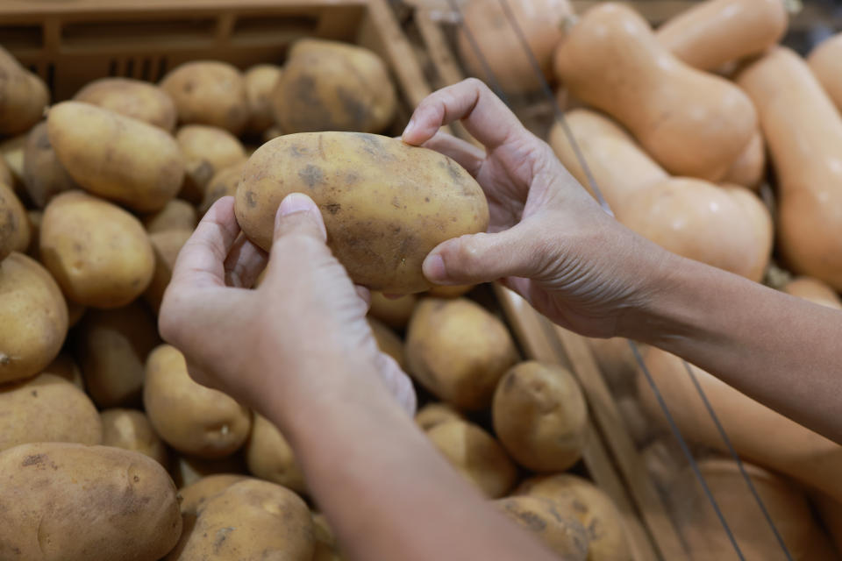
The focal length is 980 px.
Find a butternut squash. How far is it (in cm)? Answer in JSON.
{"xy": [704, 224], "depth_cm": 68.2}
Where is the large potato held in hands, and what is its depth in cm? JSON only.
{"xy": [366, 201], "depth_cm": 47.0}
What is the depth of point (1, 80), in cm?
61.9
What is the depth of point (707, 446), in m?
0.614
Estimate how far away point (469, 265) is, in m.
0.467
